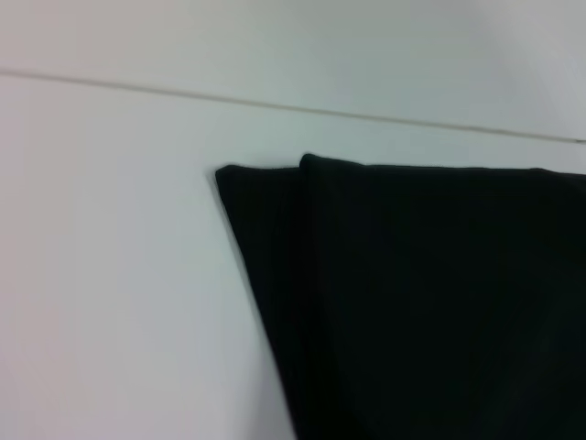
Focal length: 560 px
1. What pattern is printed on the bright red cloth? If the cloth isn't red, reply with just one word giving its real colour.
Black
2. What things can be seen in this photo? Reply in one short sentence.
A folded piece of dark fabric lies on a pale surface with a thin line running across it.
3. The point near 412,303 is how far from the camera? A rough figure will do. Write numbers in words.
Eleven inches.
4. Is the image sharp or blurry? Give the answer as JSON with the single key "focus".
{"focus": "blurry"}
